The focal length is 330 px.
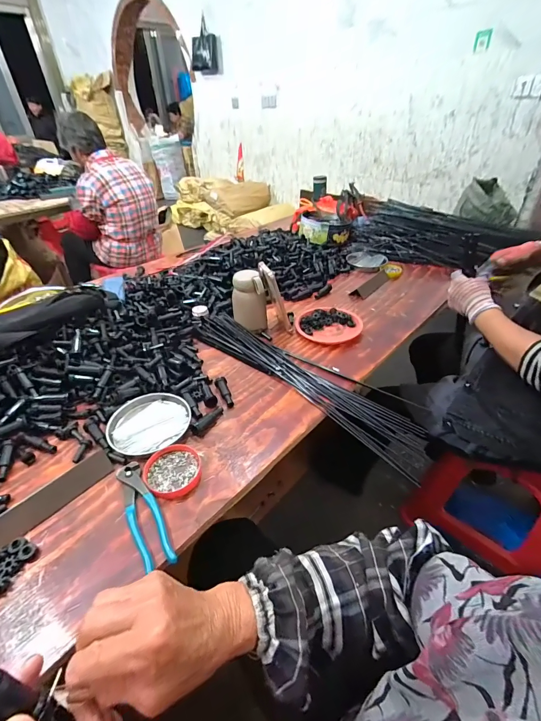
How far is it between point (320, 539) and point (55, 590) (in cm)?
117.0

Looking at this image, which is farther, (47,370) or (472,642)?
(47,370)

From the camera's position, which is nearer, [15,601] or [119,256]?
[15,601]

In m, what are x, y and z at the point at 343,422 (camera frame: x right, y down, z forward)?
(0.126, 0.107, 0.574)

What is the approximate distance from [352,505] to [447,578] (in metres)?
1.115

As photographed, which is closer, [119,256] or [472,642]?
[472,642]

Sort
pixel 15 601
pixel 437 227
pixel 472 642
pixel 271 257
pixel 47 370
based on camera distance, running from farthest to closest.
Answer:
pixel 437 227 > pixel 271 257 > pixel 47 370 > pixel 15 601 > pixel 472 642

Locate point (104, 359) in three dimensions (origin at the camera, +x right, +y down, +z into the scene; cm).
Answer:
(-34.1, -0.2, 67.6)

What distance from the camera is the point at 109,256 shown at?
74.56 inches

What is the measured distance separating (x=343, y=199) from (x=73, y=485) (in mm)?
1421

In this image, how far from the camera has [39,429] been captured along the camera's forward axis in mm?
559

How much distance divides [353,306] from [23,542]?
0.840m

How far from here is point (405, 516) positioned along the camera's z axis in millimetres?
1185

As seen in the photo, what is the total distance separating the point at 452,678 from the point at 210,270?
99.4 cm

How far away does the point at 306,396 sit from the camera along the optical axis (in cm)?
62.3

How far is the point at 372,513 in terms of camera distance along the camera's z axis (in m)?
1.272

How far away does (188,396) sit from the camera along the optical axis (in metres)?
0.611

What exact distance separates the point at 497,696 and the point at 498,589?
6.2 centimetres

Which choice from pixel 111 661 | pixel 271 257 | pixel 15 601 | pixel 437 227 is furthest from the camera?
pixel 437 227

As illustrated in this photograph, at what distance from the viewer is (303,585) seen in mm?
310

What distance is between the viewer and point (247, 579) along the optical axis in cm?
31.4

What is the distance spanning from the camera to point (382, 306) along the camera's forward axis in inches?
35.75

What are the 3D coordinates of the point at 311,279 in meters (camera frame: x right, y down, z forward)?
(0.128, -0.249, 1.020)
